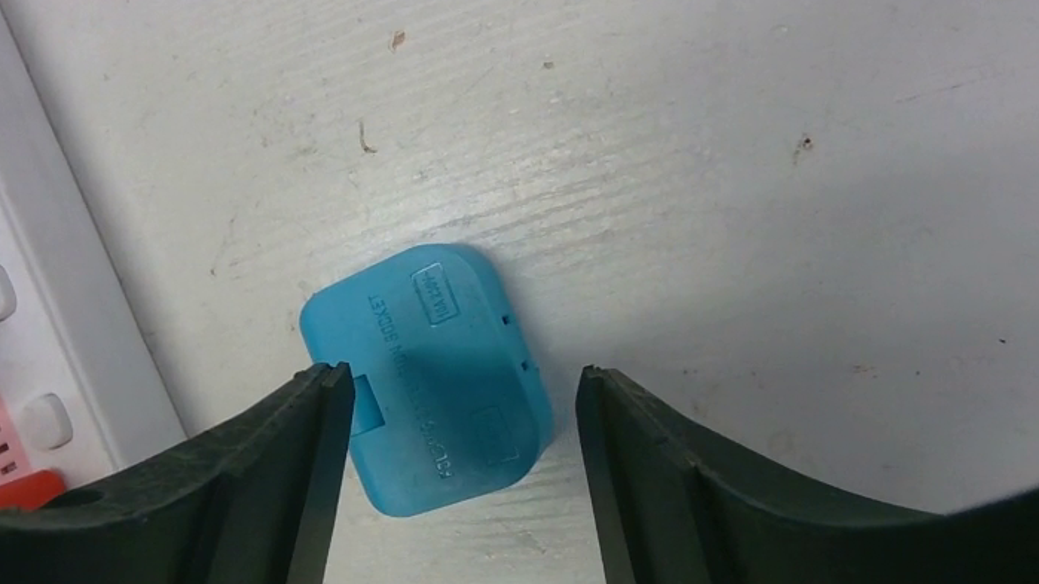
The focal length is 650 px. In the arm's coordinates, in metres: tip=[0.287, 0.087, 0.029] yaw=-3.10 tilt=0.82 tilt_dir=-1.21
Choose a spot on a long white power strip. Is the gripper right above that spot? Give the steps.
Long white power strip: at (70, 391)
Where the gripper would land: (475, 368)
Offset right in the image ≈ -0.121 m
Offset up in the image ≈ -0.012 m
Image right, in the arm's axes = (cos(yaw), sin(yaw)) = (cos(-3.10), sin(-3.10)) = (-0.999, -0.042)
Image up, in the arm's axes = (-sin(yaw), cos(yaw)) = (0.042, -0.999)
Move = offset right · image right + offset up · image up = -0.121 · (-0.999, -0.042) + (-0.012) · (0.042, -0.999) = (0.120, 0.017) m
Target = tip + move = (0.287, 0.087) + (0.120, 0.017) = (0.407, 0.104) m
Distance to move = √(0.120² + 0.017²) = 0.121 m
Lined up (within 0.02 m)? 0.121 ≥ 0.02, so no
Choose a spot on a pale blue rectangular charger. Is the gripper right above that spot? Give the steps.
Pale blue rectangular charger: at (412, 321)
Where the gripper would land: (475, 368)
Offset right in the image ≈ -0.017 m
Offset up in the image ≈ 0.012 m
Image right, in the arm's axes = (cos(yaw), sin(yaw)) = (cos(-3.10), sin(-3.10)) = (-0.999, -0.042)
Image up, in the arm's axes = (-sin(yaw), cos(yaw)) = (0.042, -0.999)
Move = offset right · image right + offset up · image up = -0.017 · (-0.999, -0.042) + 0.012 · (0.042, -0.999) = (0.017, -0.011) m
Target = tip + move = (0.287, 0.087) + (0.017, -0.011) = (0.304, 0.076) m
Distance to move = √(0.017² + (-0.011)²) = 0.02025 m
Lined up (within 0.02 m)? 0.02025 ≥ 0.02, so no
